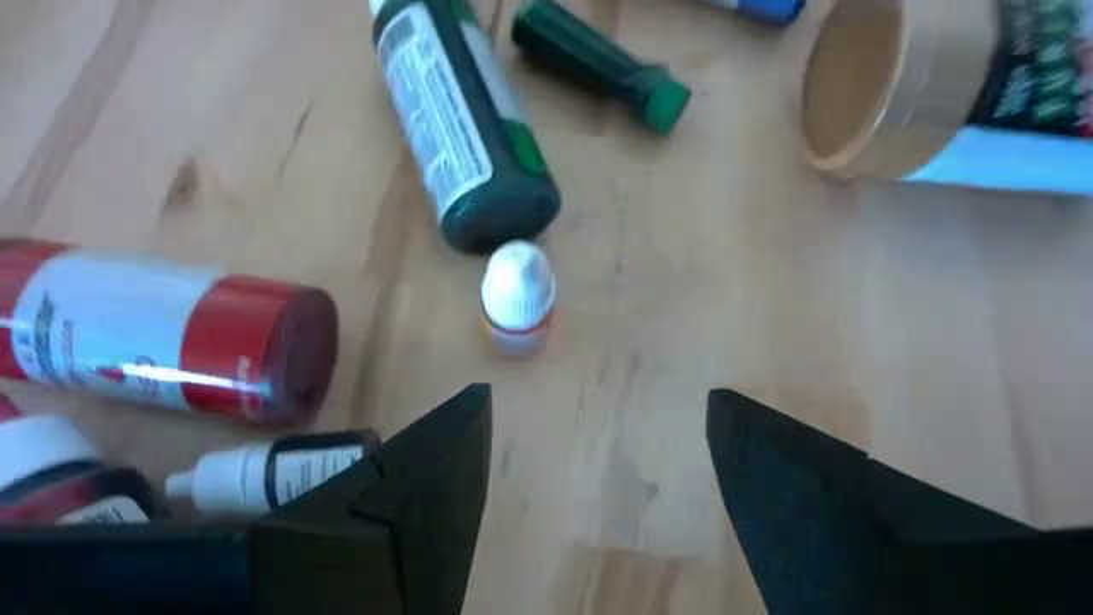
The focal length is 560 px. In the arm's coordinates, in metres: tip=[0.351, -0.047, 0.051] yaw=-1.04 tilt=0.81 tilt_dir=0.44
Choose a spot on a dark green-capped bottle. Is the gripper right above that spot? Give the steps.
Dark green-capped bottle: pixel (461, 127)
Where the gripper would land: (572, 455)
Offset right in the image ≈ -0.033 m
Offset up in the image ≈ 0.075 m
Image right, in the arm's axes = (cos(yaw), sin(yaw)) = (cos(-1.04), sin(-1.04)) = (0.506, -0.862)
Image up, in the arm's axes = (-sin(yaw), cos(yaw)) = (0.862, 0.506)
Move = offset right × image right + offset up × image up = -0.033 × (0.506, -0.862) + 0.075 × (0.862, 0.506) = (0.048, 0.066) m
Goal = tip + move = (0.351, -0.047) + (0.048, 0.066) = (0.399, 0.019) m
Distance to move = √(0.048² + 0.066²) = 0.082 m
Lined up (within 0.02 m)? 0.082 ≥ 0.02, so no
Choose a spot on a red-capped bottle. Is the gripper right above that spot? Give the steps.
Red-capped bottle: pixel (171, 333)
Where the gripper would land: (572, 455)
Offset right in the image ≈ -0.092 m
Offset up in the image ≈ 0.017 m
Image right, in the arm's axes = (cos(yaw), sin(yaw)) = (cos(-1.04), sin(-1.04)) = (0.506, -0.862)
Image up, in the arm's axes = (-sin(yaw), cos(yaw)) = (0.862, 0.506)
Move = offset right × image right + offset up × image up = -0.092 × (0.506, -0.862) + 0.017 × (0.862, 0.506) = (-0.032, 0.088) m
Goal = tip + move = (0.351, -0.047) + (-0.032, 0.088) = (0.319, 0.041) m
Distance to move = √((-0.032)² + 0.088²) = 0.094 m
Lined up (within 0.02 m)? 0.094 ≥ 0.02, so no
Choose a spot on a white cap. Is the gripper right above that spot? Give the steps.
White cap: pixel (516, 299)
Where the gripper would land: (572, 455)
Offset right in the image ≈ -0.018 m
Offset up in the image ≈ 0.025 m
Image right, in the arm's axes = (cos(yaw), sin(yaw)) = (cos(-1.04), sin(-1.04)) = (0.506, -0.862)
Image up, in the arm's axes = (-sin(yaw), cos(yaw)) = (0.862, 0.506)
Move = offset right × image right + offset up × image up = -0.018 × (0.506, -0.862) + 0.025 × (0.862, 0.506) = (0.012, 0.028) m
Goal = tip + move = (0.351, -0.047) + (0.012, 0.028) = (0.363, -0.019) m
Distance to move = √(0.012² + 0.028²) = 0.030 m
Lined up (within 0.02 m)? 0.030 ≥ 0.02, so no
